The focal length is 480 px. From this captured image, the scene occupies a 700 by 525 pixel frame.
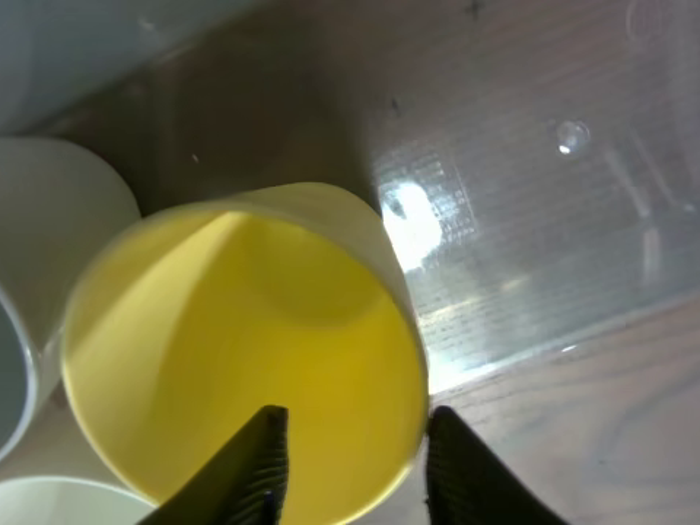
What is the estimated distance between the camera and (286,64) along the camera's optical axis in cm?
15.1

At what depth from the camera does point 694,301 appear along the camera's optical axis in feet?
0.609

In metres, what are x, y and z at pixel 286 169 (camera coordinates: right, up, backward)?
(-0.022, 0.032, -0.163)

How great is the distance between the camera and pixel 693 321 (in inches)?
7.46

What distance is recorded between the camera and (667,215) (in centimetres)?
17.2

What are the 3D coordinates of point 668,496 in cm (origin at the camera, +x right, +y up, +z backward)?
(15.6, -11.4, -22.8)

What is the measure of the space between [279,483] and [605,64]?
0.156m

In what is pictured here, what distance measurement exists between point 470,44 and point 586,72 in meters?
0.040

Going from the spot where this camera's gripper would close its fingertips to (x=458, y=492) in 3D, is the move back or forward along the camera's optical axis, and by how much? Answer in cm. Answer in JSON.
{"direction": "back", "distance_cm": 2.7}

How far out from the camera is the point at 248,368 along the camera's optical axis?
0.150m

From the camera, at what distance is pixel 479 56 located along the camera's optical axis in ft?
0.493

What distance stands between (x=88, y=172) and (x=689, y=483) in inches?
11.43

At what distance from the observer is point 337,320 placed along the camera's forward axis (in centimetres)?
17.8

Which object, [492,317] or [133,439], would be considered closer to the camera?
[133,439]

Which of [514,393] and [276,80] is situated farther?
[514,393]

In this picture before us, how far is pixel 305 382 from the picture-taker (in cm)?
15.2

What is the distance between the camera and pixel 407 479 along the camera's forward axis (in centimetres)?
22.1

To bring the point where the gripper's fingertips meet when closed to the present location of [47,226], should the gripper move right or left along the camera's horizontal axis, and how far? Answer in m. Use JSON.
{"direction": "left", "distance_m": 0.072}

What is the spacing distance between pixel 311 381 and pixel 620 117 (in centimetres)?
13.5

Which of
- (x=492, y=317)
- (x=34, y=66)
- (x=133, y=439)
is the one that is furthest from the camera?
(x=492, y=317)

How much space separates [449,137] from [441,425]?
0.343 feet

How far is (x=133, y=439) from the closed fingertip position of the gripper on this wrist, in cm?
5.0

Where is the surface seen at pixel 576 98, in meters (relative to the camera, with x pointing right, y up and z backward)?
(0.075, 0.054, -0.156)

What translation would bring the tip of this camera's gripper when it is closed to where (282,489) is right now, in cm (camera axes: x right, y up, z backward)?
(-1.3, -1.2, 0.0)

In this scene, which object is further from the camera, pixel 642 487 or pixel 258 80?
pixel 642 487

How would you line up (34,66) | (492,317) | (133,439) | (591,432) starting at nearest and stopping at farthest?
(133,439) < (34,66) < (492,317) < (591,432)

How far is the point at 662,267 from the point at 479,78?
0.338 feet
